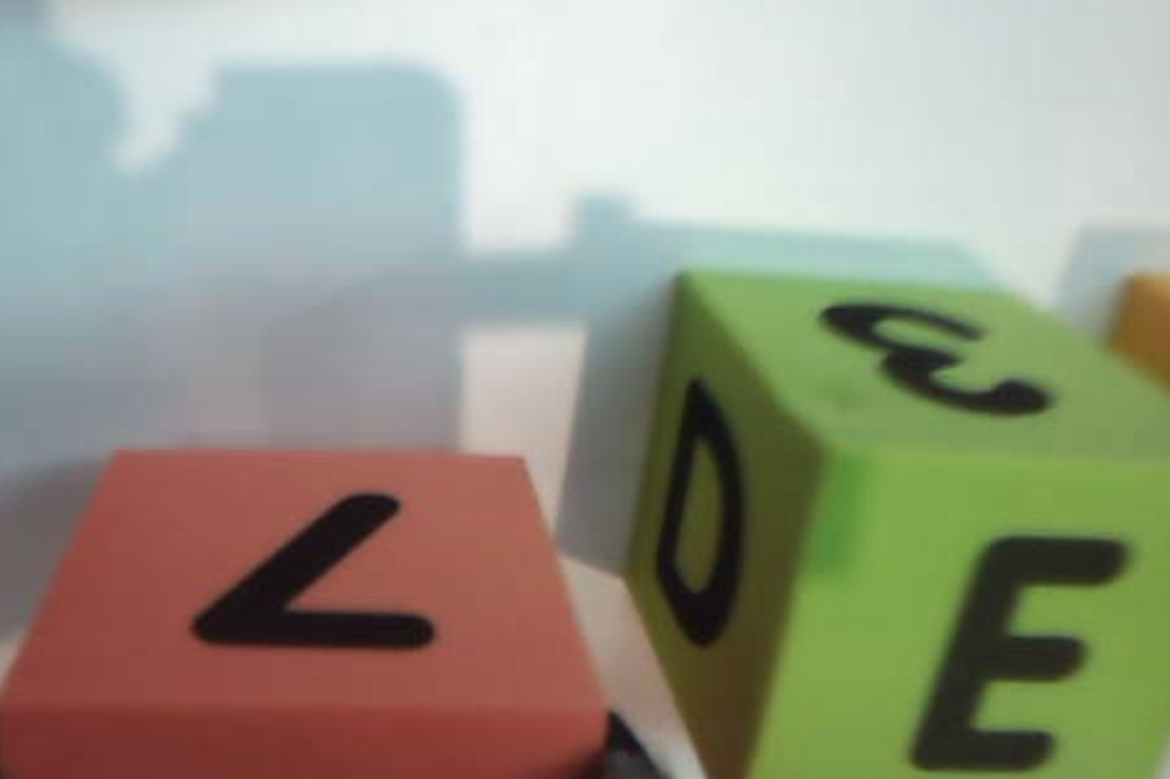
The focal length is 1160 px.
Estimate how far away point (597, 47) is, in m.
0.147
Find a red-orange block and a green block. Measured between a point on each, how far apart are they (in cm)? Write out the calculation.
Red-orange block: pixel (304, 677), depth ≈ 9.2 cm
Green block: pixel (921, 561), depth ≈ 12.0 cm
Difference across the image ≈ 6.0 cm
Depth difference = 12.0 - 9.2 = 2.8 cm
Total distance = √(difference across the image² + depth difference²) = √(6.0² + 2.8²) = 6.6 cm
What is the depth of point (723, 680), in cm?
13.6
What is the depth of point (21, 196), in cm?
14.8
